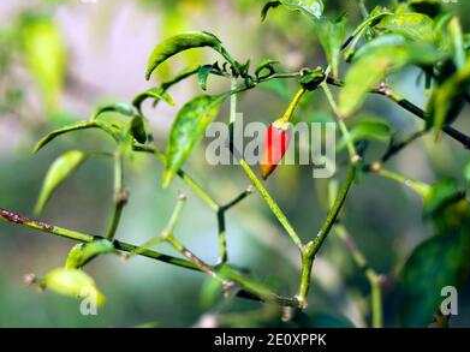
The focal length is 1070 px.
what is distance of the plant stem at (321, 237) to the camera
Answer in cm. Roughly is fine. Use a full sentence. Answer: The plant stem at (321, 237) sits 42 cm from the camera.
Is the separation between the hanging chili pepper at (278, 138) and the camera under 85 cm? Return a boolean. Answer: True
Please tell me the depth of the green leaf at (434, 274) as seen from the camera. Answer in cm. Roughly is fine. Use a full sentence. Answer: The distance between the lens and the green leaf at (434, 274) is 43 cm.
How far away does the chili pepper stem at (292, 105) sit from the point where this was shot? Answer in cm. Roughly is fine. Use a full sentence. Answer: The z-distance from the camera to the chili pepper stem at (292, 105) is 43 cm.
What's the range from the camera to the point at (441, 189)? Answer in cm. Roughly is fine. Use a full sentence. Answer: The estimated depth of the point at (441, 189) from the camera is 43 cm.
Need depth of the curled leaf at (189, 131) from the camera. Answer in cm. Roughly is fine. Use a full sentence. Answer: The camera sees the curled leaf at (189, 131) at a depth of 41 cm.
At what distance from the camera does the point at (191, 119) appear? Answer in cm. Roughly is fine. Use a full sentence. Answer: The camera's distance to the point at (191, 119) comes out to 41 cm.
